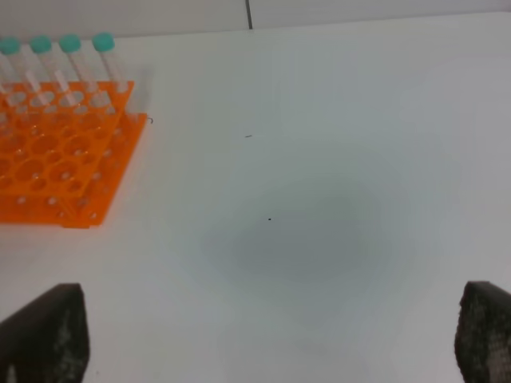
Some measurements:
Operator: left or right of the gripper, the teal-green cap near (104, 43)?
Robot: left
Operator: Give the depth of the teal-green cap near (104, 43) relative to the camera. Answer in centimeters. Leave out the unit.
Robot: 49.2
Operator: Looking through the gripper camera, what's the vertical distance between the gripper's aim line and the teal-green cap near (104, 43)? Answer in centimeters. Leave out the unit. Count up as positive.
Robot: +2.8
